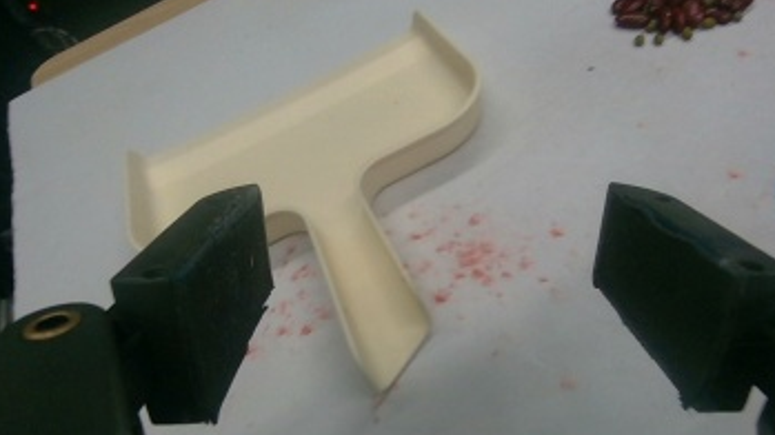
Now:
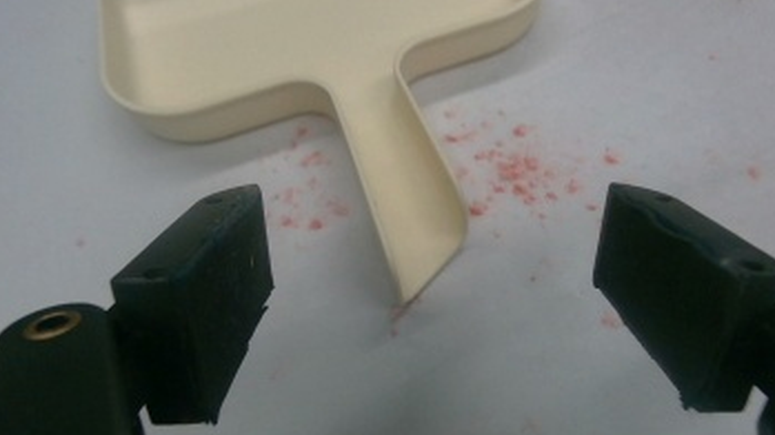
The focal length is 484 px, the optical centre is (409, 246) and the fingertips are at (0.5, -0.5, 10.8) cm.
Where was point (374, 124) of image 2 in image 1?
[349, 234]
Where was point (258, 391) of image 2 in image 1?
out of view
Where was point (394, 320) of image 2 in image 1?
[375, 408]
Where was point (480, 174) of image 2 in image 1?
[443, 264]
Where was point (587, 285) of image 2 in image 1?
[543, 352]
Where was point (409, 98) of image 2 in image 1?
[367, 210]
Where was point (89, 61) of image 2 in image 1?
[120, 218]
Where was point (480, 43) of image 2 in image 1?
[431, 149]
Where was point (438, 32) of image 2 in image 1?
[390, 149]
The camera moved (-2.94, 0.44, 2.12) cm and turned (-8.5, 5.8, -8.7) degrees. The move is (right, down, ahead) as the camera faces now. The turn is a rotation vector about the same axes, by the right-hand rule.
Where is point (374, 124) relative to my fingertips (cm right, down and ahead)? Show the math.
Same point in image 1: (349, 234)
Lens distortion: small
Without the rotation = (349, 234) rotated by (8.5, -5.8, 8.7) degrees = (305, 148)
Disparity in x = 305 - 374 = -69 px
Pixels from centre = 305 - 409 = -104 px
Depth = (focal length · move right - pixels from centre · move ahead) / disparity = (484 · (-2.94) - (-104) · 2.12) / (-69) = (-1422.96 - (-220.48)) / (-69) = -1202.48 / (-69) = 17.4 cm
Right of the camera = (x - centre x) · depth / focal length = (374 - 409) · 17.4 / 484 = -1.3 cm
Down from the camera = (y - centre y) · depth / focal length = (124 - 246) · 17.4 / 484 = -4.4 cm
From the fingertips = (right, down, depth) - fingertips = (-1.3, -4.4, 17.4) - (0.5, -0.5, 10.8) = (-1.8, -3.9, 6.6) cm
Between the fingers? no
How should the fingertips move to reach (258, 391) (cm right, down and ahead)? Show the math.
Same point in image 1: out of view, so can't triangulate
Estimated depth ≈ 13.7 cm
Right of the camera = (x - centre x) · depth / focal length = (258 - 409) · 13.7 / 484 = -4.3 cm
Down from the camera = (y - centre y) · depth / focal length = (391 - 246) · 13.7 / 484 = 4.1 cm
From the fingertips = (right, down, depth) - fingertips = (-4.3, 4.1, 13.7) - (0.5, -0.5, 10.8) = (-4.8, 4.6, 2.9) cm
Between the fingers? no
